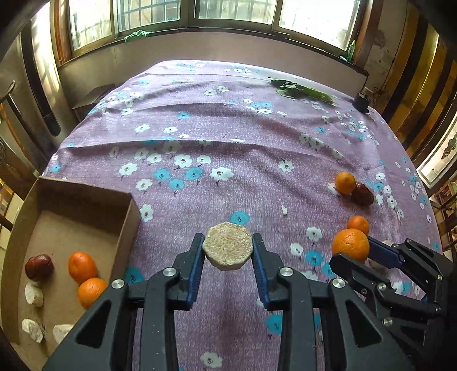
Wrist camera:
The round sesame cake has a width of 30 mm.
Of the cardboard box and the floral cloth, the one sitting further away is the floral cloth.
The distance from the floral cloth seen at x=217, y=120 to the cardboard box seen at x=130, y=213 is 213 mm.
